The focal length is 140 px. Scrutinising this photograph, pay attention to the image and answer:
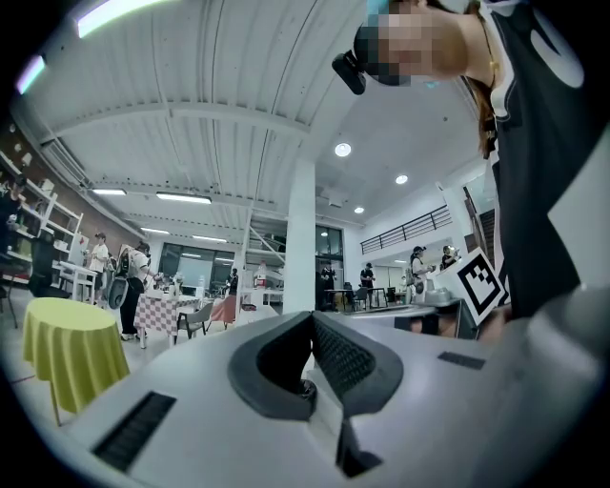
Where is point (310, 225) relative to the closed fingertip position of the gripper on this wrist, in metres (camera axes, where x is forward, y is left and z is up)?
(1.416, -0.013, 0.230)

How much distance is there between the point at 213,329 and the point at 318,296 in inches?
97.77

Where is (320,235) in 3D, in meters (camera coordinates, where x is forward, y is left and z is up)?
(7.700, -0.669, 0.325)

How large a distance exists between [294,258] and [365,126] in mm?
4454

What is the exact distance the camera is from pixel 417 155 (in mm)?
4066

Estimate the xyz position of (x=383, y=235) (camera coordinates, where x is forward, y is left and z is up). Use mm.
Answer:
(7216, -4043, 323)

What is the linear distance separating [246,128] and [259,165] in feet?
2.245

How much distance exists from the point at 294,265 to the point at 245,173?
2.002 meters

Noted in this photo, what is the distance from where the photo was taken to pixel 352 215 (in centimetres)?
842.1

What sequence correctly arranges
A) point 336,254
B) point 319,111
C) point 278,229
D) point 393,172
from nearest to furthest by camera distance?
1. point 319,111
2. point 278,229
3. point 393,172
4. point 336,254

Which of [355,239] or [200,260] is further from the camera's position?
[355,239]

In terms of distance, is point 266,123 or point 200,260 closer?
point 266,123

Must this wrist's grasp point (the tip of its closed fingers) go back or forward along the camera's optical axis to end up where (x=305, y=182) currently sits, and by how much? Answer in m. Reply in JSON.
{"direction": "forward", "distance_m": 1.570}

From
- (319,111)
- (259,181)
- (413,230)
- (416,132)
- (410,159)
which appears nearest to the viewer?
(319,111)

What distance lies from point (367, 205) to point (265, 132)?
272.08 inches

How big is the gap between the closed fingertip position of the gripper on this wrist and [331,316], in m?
0.014

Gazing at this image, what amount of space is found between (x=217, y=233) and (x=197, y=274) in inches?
70.61

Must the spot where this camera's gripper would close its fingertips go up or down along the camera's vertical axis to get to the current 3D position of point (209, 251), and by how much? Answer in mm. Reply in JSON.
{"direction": "down", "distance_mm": 301}

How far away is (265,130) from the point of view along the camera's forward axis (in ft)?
5.150

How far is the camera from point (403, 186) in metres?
5.718

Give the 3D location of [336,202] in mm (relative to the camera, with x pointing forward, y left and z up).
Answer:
(7025, -1439, 1986)

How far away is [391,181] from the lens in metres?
5.548

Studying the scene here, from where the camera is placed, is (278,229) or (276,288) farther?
(278,229)

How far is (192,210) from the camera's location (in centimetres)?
332.7

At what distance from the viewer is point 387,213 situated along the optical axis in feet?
23.978

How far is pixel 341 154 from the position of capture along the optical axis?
4430 mm

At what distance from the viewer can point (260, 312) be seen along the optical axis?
226.0 cm
